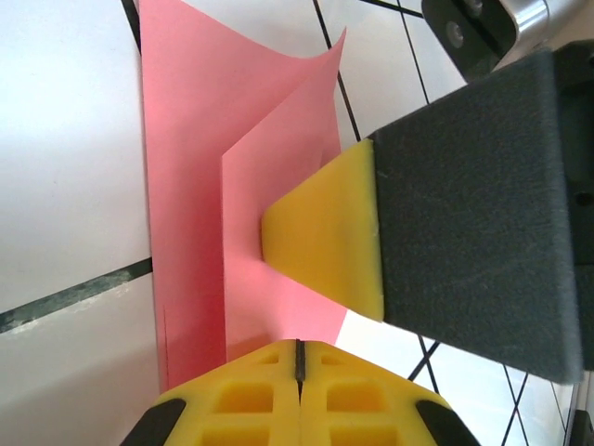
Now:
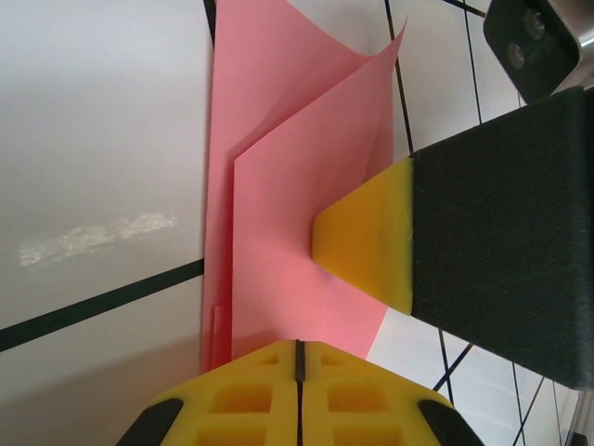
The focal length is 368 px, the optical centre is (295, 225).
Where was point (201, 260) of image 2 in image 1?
[148, 260]
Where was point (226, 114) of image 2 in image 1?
[162, 120]
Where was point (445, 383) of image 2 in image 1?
[422, 372]
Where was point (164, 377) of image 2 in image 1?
[117, 377]
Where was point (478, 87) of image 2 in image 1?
[425, 84]
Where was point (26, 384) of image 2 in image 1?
out of view
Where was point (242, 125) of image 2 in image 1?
[180, 130]
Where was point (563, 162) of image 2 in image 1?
moved
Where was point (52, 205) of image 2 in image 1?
out of view
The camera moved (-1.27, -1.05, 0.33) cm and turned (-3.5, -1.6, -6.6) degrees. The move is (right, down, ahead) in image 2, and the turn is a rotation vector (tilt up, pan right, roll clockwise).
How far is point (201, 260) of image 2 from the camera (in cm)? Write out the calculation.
Same point in image 1: (148, 260)
Lens distortion: small
Without the rotation = (148, 260) rotated by (3.5, 1.6, 6.6) degrees = (158, 221)
Shift in x = 158 − 201 = -43 px
Pixels from centre = 158 − 295 = -137 px
Depth = (focal length × move right − pixels from centre × move ahead) / shift = (368 × (-1.27) − (-137) × 0.33) / (-43) = (-467.36 − (-45.21)) / (-43) = -422.15 / (-43) = 9.8 cm
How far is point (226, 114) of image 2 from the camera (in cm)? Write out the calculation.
Same point in image 1: (162, 120)
Lens distortion: small
Without the rotation = (162, 120) rotated by (3.5, 1.6, 6.6) degrees = (185, 82)
Shift in x = 185 − 226 = -41 px
Pixels from centre = 185 − 295 = -110 px
Depth = (focal length × move right − pixels from centre × move ahead) / shift = (368 × (-1.27) − (-110) × 0.33) / (-41) = (-467.36 − (-36.3)) / (-41) = -431.06 / (-41) = 10.5 cm
